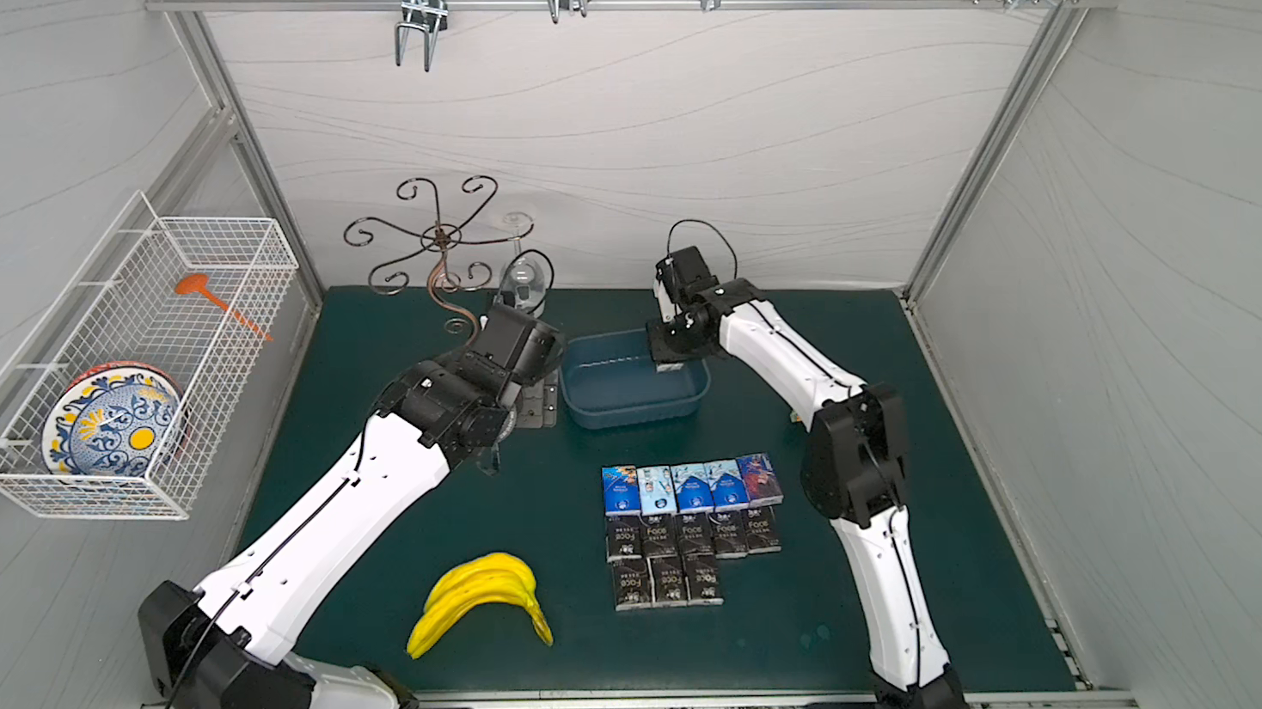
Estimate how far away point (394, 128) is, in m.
1.000
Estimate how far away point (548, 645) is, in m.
0.814
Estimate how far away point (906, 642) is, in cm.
64.9
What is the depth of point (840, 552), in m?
0.679
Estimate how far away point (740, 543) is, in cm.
89.5
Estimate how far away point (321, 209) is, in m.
1.108
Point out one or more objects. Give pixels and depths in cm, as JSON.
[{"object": "red blue tissue pack", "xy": [757, 469], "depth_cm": 95.9}, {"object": "black tissue pack top", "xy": [762, 532], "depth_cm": 90.5}, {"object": "black tissue pack on edge", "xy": [631, 578], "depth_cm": 85.6}, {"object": "tilted black Face pack", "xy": [669, 574], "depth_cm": 86.3}, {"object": "dark blue tissue pack", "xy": [620, 483], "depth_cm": 94.4}, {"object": "white blue tissue pack", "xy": [659, 496], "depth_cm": 93.2}]
